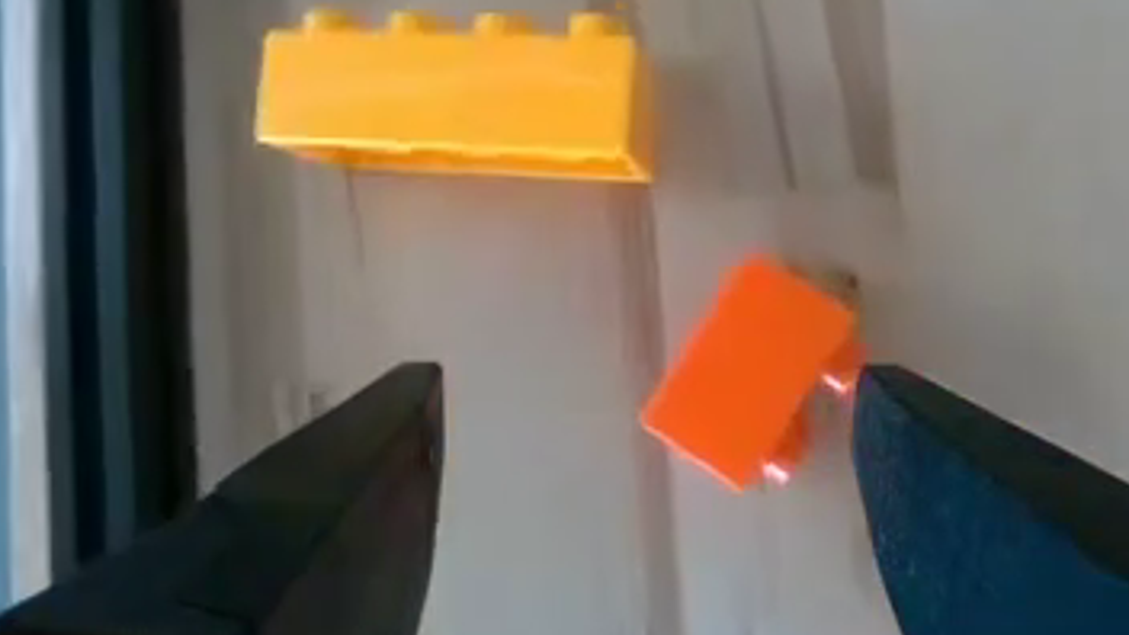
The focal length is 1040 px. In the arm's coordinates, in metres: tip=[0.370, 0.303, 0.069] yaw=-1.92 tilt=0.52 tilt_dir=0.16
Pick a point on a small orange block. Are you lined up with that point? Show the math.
Small orange block: at (774, 351)
Going straight down, the gripper lands at: (728, 396)
Error right in the picture ~ 0.007 m
Error up in the picture ~ 0.007 m
Picture right, in the arm's axes = (cos(yaw), sin(yaw)) = (cos(-1.92), sin(-1.92)) = (-0.342, -0.940)
Picture up, in the arm's axes = (-sin(yaw), cos(yaw)) = (0.940, -0.342)
Move = error right * picture right + error up * picture up = 0.007 * (-0.342, -0.940) + 0.007 * (0.940, -0.342) = (0.004, -0.009) m
Target = tip + move = (0.370, 0.303) + (0.004, -0.009) = (0.374, 0.294) m
Distance to move = sqrt(0.004**2 + (-0.009)**2) = 0.010 m
Lined up (within 0.02 m)? 0.010 < 0.02, so yes
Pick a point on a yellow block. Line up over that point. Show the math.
Yellow block: at (418, 97)
Going straight down, the gripper lands at: (728, 396)
Error right in the picture ~ -0.049 m
Error up in the picture ~ 0.048 m
Picture right, in the arm's axes = (cos(yaw), sin(yaw)) = (cos(-1.92), sin(-1.92)) = (-0.342, -0.940)
Picture up, in the arm's axes = (-sin(yaw), cos(yaw)) = (0.940, -0.342)
Move = error right * picture right + error up * picture up = -0.049 * (-0.342, -0.940) + 0.048 * (0.940, -0.342) = (0.062, 0.030) m
Target = tip + move = (0.370, 0.303) + (0.062, 0.030) = (0.432, 0.333) m
Distance to move = sqrt(0.062**2 + 0.030**2) = 0.069 m
Lined up before moving (within 0.02 m)? 0.069 >= 0.02, so no
